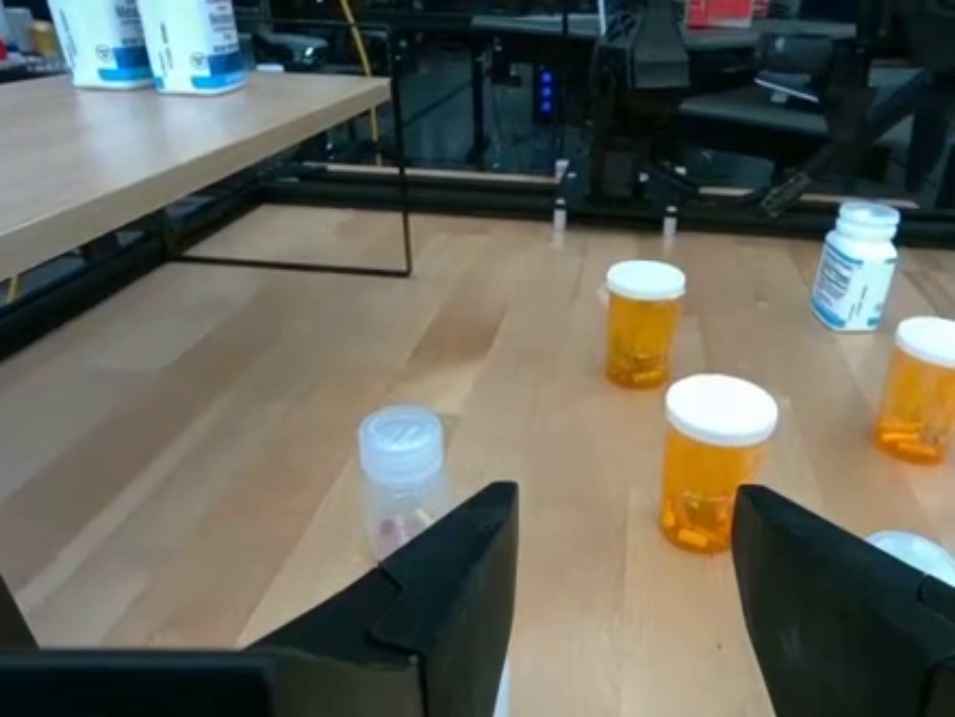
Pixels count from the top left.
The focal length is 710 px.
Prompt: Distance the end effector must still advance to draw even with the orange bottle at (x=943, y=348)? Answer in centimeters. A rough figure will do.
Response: 24 centimeters

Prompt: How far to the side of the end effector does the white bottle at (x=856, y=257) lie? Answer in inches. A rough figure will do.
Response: Right: 7 inches

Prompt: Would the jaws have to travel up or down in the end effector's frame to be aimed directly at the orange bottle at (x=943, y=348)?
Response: Down

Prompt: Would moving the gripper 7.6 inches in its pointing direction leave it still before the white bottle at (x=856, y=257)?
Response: Yes

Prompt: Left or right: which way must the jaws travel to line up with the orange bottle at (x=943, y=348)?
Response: Right

